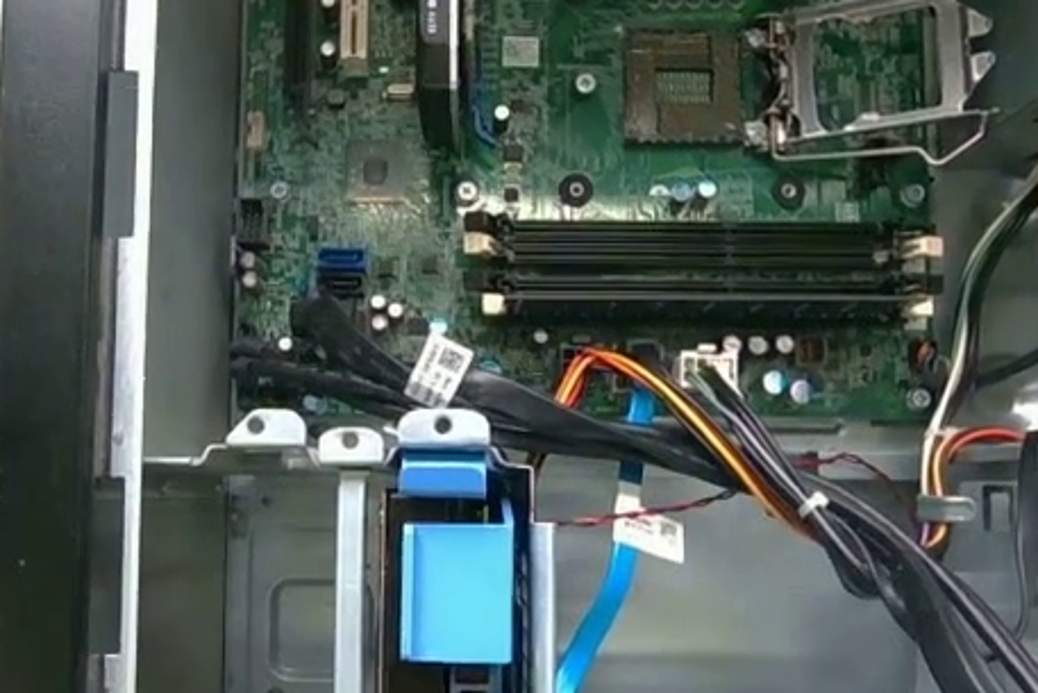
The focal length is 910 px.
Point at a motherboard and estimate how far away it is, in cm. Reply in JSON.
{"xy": [516, 82], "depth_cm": 32.2}
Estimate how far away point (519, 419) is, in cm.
24.9
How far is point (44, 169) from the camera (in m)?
0.162
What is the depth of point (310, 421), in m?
0.318
